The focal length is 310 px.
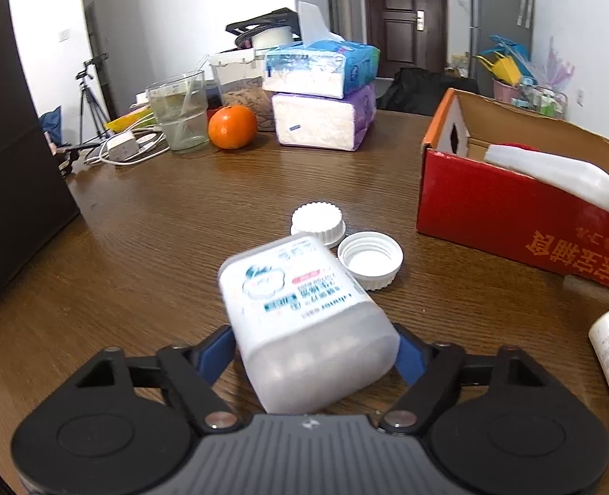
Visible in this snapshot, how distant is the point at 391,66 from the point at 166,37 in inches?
121.51

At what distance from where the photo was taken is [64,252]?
0.854 ft

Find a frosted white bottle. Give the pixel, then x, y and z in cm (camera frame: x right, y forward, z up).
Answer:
(301, 309), at (-0.1, 12.2, -2.5)

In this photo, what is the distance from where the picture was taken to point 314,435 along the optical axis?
5.4cm

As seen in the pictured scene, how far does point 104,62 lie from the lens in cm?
299.7

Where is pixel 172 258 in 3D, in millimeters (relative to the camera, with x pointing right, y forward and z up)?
(-106, 233, -8)

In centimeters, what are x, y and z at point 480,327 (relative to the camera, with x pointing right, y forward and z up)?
(10.5, 15.9, -4.7)

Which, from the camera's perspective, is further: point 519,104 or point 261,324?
point 519,104

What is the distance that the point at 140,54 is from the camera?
2.75m

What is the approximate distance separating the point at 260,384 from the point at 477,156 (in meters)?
0.35

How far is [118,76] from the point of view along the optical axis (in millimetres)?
3077

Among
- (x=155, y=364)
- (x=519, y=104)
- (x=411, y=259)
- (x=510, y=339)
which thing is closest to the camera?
(x=155, y=364)

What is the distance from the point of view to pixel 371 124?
415 millimetres

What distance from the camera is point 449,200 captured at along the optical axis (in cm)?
19.3

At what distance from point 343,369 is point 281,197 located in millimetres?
201

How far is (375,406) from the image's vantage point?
134 mm

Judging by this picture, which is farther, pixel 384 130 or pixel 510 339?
pixel 384 130

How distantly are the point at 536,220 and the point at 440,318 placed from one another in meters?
0.10
